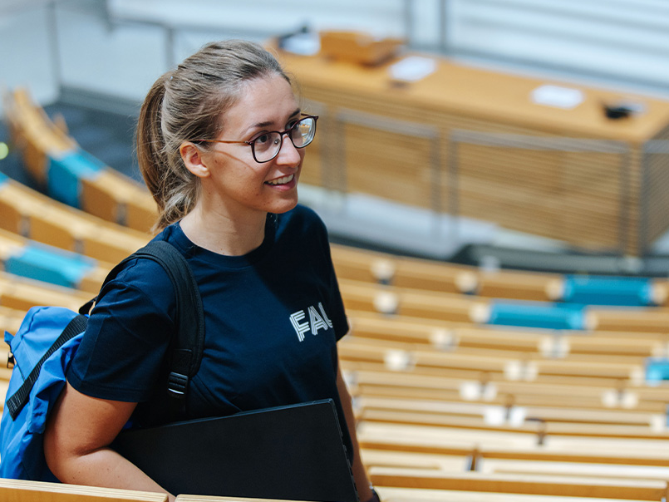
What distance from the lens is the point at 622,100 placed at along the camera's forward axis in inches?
292

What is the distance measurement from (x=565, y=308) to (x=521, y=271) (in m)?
1.46

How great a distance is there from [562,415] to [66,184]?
14.8ft

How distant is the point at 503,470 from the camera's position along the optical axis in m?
2.63

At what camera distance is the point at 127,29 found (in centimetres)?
916

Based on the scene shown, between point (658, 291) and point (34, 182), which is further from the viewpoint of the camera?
point (34, 182)

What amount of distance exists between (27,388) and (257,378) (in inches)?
14.9

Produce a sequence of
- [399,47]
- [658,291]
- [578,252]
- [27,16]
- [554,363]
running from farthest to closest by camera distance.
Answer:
[27,16], [399,47], [578,252], [658,291], [554,363]

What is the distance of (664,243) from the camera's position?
7282 mm

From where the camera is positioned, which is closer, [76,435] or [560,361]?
[76,435]

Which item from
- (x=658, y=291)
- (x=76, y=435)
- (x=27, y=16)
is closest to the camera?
(x=76, y=435)

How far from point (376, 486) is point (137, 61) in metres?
7.56

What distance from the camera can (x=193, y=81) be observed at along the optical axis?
162cm

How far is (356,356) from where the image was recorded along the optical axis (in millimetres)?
4502

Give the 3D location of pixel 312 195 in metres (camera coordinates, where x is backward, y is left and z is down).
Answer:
(-8.17, 0.20, -0.49)

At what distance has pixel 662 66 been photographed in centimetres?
1026

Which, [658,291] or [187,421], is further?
[658,291]

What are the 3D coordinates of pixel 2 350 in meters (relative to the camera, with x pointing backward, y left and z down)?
(-3.52, 1.25, 0.38)

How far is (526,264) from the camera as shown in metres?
6.89

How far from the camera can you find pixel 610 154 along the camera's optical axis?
22.4 feet

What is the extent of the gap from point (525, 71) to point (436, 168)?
424 centimetres

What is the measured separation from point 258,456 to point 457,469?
1.24 metres

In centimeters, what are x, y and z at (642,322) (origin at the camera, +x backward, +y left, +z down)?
(-508, -171, 40)
